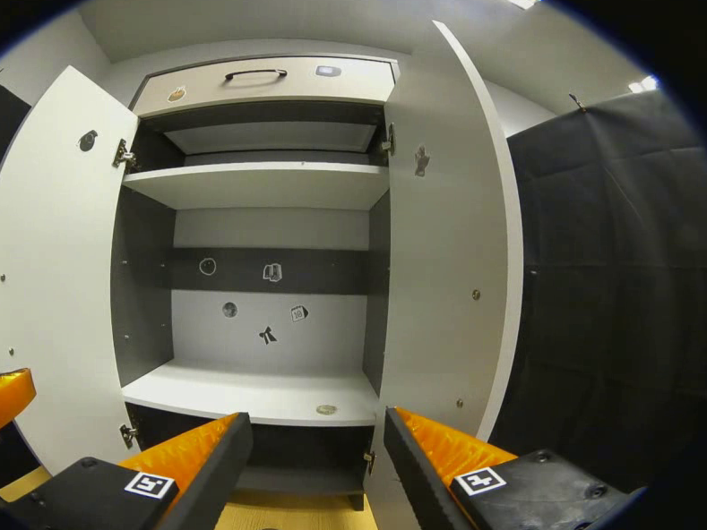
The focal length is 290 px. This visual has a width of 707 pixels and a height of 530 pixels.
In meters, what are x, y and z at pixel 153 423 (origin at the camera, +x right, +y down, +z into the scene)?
(-0.435, 0.401, 0.430)

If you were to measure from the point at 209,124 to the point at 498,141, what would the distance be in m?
0.55

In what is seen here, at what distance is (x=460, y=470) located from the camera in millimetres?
75

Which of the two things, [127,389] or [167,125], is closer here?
[127,389]

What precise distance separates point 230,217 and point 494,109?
0.66m

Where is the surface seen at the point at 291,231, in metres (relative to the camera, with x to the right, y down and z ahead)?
(-0.154, -0.098, 0.710)

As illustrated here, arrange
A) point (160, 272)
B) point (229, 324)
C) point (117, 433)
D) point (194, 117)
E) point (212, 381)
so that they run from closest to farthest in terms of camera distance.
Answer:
point (117, 433)
point (194, 117)
point (212, 381)
point (160, 272)
point (229, 324)

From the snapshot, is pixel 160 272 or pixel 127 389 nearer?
pixel 127 389

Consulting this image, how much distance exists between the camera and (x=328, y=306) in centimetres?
71.1

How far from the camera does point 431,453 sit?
0.09 m

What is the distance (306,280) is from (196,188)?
36.4 cm

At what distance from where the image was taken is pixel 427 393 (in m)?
0.26

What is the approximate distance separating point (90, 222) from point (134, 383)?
1.217 feet

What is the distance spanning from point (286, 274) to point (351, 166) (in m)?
0.37

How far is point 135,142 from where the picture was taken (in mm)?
381

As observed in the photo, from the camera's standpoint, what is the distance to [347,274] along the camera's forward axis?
28.47 inches

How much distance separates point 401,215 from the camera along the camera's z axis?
1.273 feet

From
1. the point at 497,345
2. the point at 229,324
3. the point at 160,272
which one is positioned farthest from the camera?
the point at 229,324

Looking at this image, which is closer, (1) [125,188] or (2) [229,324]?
(1) [125,188]

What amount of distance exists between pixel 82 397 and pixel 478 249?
1.773 ft

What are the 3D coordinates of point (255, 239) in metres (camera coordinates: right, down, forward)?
(-0.244, -0.076, 0.693)

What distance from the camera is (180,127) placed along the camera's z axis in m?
0.46

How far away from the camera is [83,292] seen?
28.2cm
